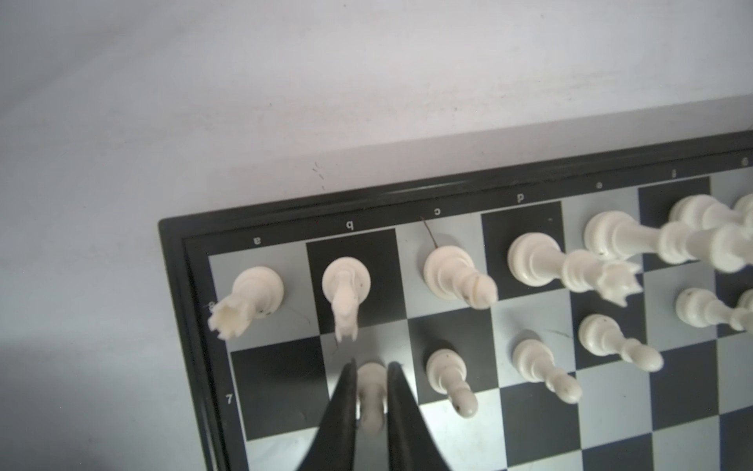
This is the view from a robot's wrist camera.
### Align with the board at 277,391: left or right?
left

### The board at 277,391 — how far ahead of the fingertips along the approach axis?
approx. 0.6 cm

